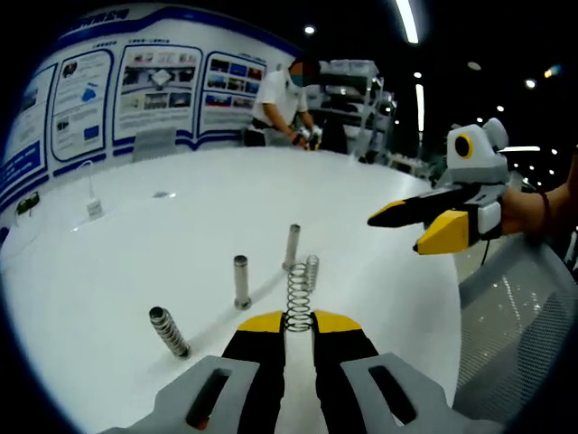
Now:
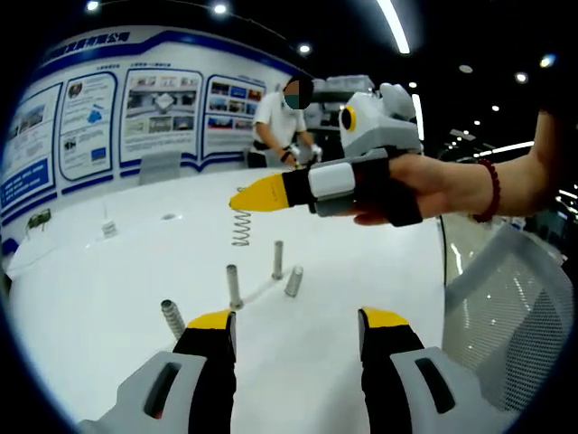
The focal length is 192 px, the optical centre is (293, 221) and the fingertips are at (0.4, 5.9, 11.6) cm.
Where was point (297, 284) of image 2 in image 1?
[312, 277]
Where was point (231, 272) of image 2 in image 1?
[240, 265]
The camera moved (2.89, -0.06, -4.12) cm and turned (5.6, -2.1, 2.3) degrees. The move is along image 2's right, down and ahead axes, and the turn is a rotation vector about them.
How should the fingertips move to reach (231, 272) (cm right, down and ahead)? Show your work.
Same point in image 1: (240, 265)
Lens distortion: too large to triangulate
Depth by eye ~ 18.4 cm
Right of the camera ~ -6.3 cm
Down from the camera ~ 5.2 cm
From the fingertips = (right, down, depth) - fingertips = (-6.3, 5.2, 18.4) - (0.4, 5.9, 11.6) = (-6.7, -0.7, 6.8) cm
Between the fingers? no
